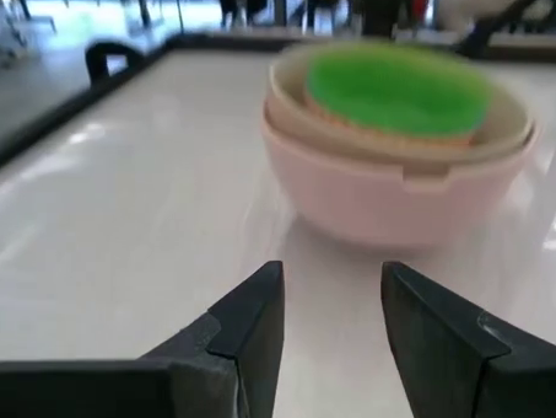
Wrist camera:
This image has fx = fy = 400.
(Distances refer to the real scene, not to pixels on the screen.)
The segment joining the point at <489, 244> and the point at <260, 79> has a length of 16 in.
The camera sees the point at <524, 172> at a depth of 14 in.
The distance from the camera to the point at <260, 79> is 23 in.
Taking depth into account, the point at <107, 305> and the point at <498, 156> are 10 in apart.
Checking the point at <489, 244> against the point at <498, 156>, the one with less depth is the point at <498, 156>.
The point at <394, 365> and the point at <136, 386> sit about 8 in from each other.
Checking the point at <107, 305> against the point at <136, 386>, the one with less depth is the point at <136, 386>.
